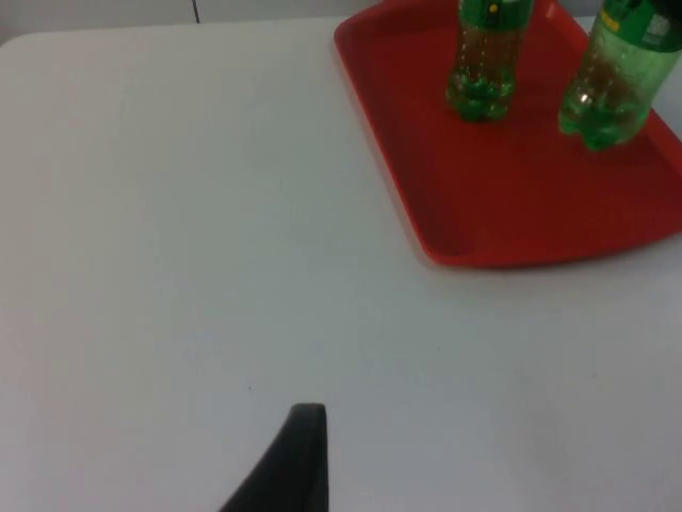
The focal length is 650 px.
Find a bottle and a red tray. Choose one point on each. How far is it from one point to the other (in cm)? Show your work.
Bottle: pixel (491, 26), depth ≈ 52.9 cm
Red tray: pixel (507, 192), depth ≈ 55.4 cm
Gap in the image plane ≈ 13.2 cm
Depth gap = 55.4 − 52.9 = 2.5 cm
Straight-line distance = √(gap in the image plane² + depth gap²) = √(13.2² + 2.5²) = 13.4 cm
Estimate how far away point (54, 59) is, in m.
0.684
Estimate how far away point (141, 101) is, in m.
0.638
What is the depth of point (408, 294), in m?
0.488
